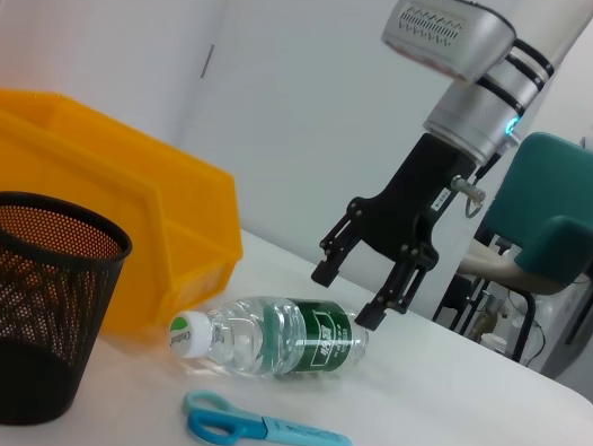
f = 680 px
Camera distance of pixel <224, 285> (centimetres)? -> Pixel <224, 285> appears at a camera distance of 58.7cm.
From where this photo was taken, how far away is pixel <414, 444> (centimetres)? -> Pixel <414, 444> has a depth from the camera of 52.4cm.
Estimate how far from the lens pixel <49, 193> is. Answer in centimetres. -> Pixel <49, 193> sits 48.3cm from the camera.
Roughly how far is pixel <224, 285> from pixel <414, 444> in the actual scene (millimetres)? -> The distance of pixel <224, 285> from pixel <414, 444> is about 200mm.
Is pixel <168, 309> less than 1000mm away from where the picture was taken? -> yes
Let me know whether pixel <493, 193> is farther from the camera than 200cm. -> no
